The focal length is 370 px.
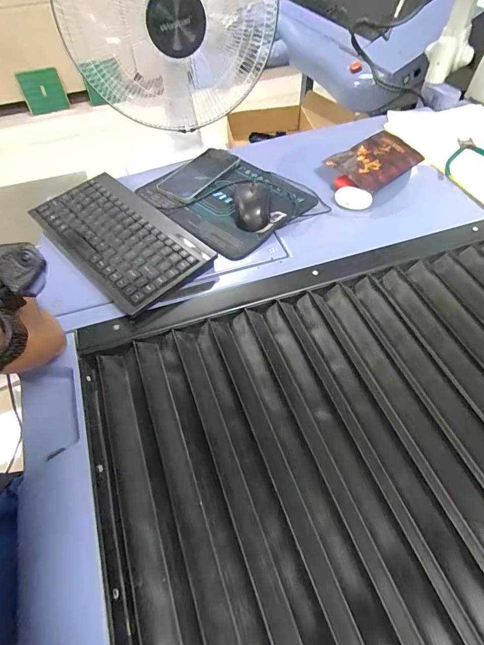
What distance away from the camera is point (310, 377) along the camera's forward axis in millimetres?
440

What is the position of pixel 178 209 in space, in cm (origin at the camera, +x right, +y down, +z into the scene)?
(-10.6, -18.9, 61.7)

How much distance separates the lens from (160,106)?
3.285 ft

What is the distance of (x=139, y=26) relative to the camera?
0.819m

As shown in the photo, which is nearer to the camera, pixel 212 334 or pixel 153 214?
pixel 212 334

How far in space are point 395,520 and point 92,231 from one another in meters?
0.533

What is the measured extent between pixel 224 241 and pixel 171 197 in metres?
0.146

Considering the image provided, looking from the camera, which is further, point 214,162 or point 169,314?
point 214,162

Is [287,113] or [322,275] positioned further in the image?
[287,113]

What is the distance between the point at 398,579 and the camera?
32.0 centimetres

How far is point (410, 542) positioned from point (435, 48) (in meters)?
0.944

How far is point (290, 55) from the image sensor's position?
5.488 feet

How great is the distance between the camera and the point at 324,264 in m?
0.534

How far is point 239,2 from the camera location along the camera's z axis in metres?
1.221

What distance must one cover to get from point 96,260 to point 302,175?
446 mm

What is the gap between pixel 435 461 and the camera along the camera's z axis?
38.3cm

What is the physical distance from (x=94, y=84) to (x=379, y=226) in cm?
74.2

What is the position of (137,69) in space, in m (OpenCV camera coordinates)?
(-0.262, -0.634, 0.922)

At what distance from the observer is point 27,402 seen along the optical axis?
47.1cm

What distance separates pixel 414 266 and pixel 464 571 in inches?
14.61

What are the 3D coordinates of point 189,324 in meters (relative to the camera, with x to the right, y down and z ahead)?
(-0.068, 0.003, 0.476)

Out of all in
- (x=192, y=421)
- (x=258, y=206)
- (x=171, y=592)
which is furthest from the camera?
(x=258, y=206)

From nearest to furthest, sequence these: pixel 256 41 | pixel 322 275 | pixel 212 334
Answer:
pixel 212 334 < pixel 322 275 < pixel 256 41
